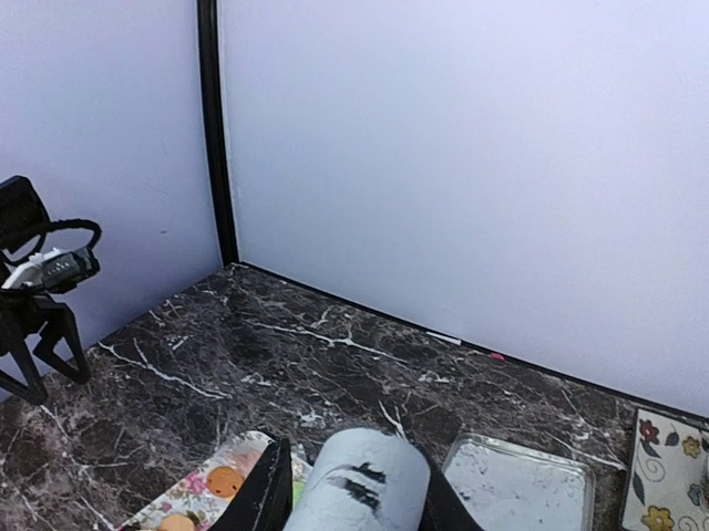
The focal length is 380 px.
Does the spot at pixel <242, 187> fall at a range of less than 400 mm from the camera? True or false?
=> False.
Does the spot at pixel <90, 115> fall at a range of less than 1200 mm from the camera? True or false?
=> True.
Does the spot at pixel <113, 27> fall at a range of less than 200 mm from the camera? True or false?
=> False.
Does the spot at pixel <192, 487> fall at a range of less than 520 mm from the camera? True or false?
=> True.
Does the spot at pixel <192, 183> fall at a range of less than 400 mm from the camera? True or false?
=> False.
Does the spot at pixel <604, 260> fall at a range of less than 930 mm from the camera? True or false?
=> True.
